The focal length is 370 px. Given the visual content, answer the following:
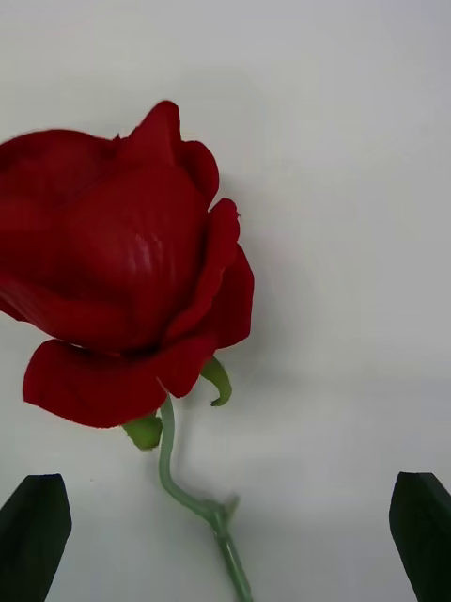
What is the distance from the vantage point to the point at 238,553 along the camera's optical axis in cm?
14.9

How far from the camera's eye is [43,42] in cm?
13.7

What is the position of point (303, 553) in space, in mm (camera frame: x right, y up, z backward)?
(33, -102, -148)

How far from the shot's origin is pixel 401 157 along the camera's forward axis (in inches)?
5.30

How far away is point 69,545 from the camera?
15.2 cm

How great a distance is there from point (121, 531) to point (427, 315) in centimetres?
14.9

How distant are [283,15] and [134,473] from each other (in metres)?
0.18

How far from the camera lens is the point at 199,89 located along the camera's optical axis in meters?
0.14

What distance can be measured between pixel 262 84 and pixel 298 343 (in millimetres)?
97

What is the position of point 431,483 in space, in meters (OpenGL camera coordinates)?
(0.049, -0.042, -0.085)

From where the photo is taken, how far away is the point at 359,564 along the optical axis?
0.15 m

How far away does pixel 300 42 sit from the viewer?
0.13 m

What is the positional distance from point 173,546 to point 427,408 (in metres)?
0.12

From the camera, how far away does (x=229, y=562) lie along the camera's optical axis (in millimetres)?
149
